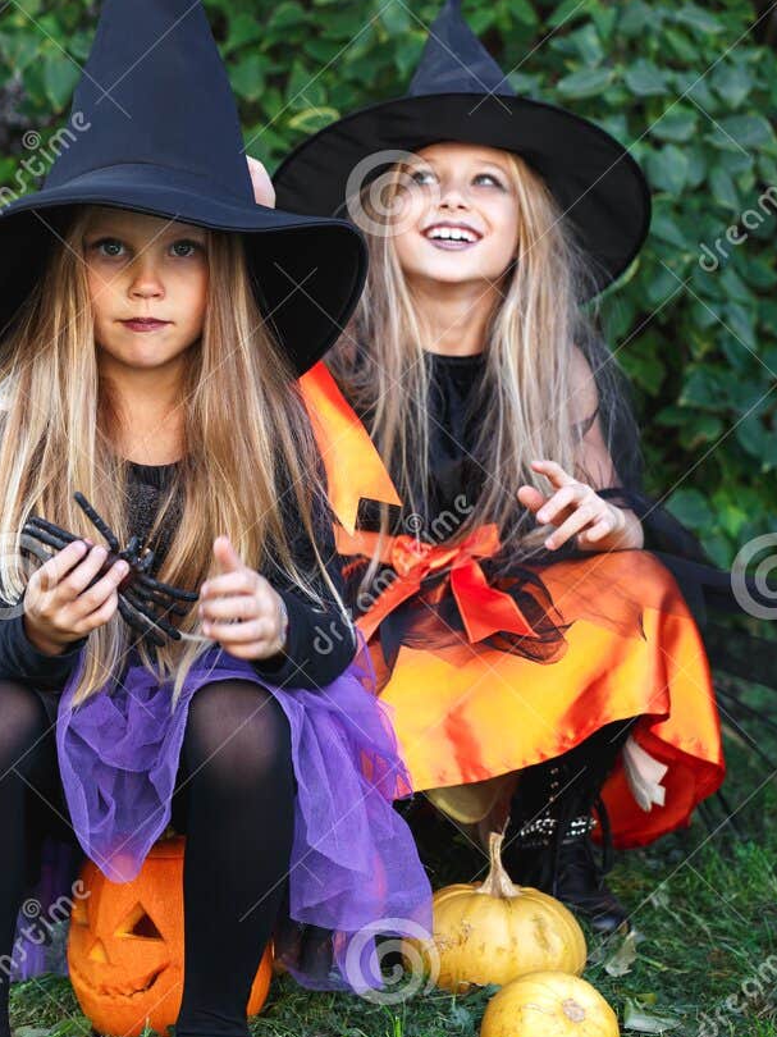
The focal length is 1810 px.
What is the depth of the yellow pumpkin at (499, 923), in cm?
246.3
